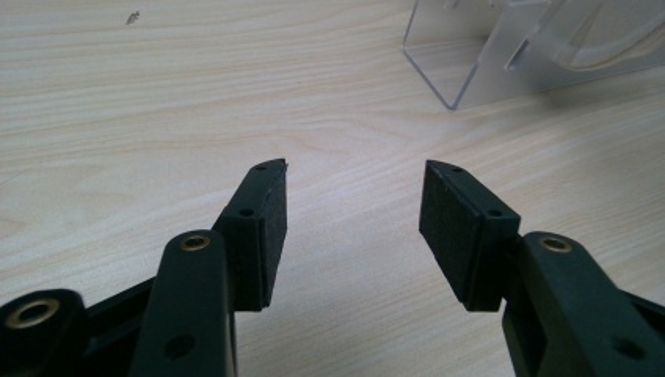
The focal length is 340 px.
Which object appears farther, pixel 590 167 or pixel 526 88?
pixel 526 88

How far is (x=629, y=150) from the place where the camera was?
0.216 metres

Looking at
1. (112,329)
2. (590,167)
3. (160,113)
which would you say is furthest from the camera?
(590,167)

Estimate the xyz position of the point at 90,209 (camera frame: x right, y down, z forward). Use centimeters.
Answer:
(-10.6, 0.9, 14.7)

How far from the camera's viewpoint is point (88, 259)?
13.5 centimetres

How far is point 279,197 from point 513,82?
18.4 centimetres

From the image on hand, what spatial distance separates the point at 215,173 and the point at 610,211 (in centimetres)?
21.2

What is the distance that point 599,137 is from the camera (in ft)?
0.720

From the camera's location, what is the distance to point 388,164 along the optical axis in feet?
0.601

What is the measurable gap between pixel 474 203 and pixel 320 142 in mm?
115

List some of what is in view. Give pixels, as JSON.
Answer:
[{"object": "clear plastic stand", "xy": [471, 66]}]

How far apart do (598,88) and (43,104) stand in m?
0.357

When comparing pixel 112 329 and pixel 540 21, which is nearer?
pixel 112 329

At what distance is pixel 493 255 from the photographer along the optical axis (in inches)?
3.10

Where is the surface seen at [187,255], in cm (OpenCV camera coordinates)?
(-2.9, 1.3, 6.9)

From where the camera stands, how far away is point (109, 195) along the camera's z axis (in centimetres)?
15.2

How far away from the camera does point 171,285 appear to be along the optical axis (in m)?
0.061

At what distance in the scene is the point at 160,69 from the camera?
201 millimetres
